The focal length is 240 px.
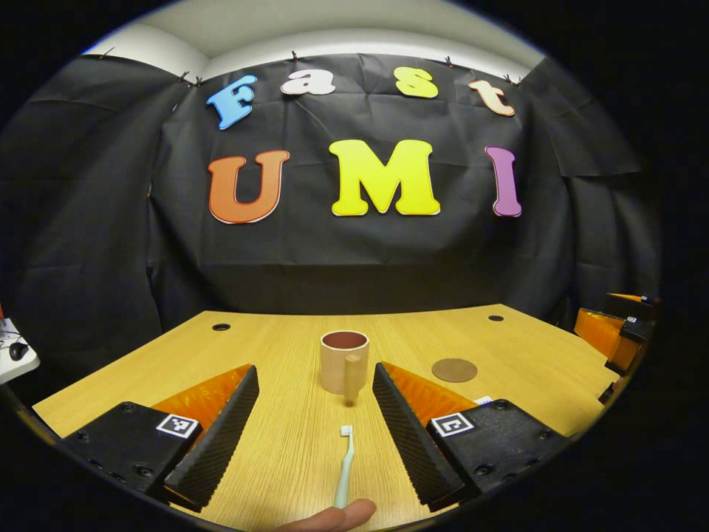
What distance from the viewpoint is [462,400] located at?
0.295 ft

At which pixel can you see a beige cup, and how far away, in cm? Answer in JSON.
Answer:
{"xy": [343, 361], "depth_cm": 29.3}

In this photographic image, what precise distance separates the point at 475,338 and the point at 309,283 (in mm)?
486

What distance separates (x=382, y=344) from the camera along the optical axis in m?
0.481

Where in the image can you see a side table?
(4, 361)

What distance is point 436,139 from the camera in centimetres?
70.5

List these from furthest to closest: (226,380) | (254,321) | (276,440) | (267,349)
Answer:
1. (254,321)
2. (267,349)
3. (276,440)
4. (226,380)

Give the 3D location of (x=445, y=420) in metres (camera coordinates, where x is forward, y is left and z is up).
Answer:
(0.068, -0.039, -0.067)

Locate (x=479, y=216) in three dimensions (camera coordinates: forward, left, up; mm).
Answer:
(691, -420, 186)

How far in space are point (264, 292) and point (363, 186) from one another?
1.573 ft

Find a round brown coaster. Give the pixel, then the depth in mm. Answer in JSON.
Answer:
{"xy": [454, 369], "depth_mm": 366}

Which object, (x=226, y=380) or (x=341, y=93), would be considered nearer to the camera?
(x=226, y=380)

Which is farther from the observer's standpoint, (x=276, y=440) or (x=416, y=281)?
(x=416, y=281)

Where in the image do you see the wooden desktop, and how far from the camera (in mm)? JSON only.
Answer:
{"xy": [285, 355], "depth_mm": 420}

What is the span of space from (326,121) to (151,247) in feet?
2.574

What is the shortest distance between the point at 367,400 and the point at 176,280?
0.731 m

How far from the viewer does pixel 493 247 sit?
697mm

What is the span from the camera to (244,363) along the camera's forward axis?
1.200ft

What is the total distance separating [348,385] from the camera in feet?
0.902

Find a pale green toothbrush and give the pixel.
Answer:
(346,464)

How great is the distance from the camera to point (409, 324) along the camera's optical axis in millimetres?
597

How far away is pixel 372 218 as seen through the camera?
27.18 inches
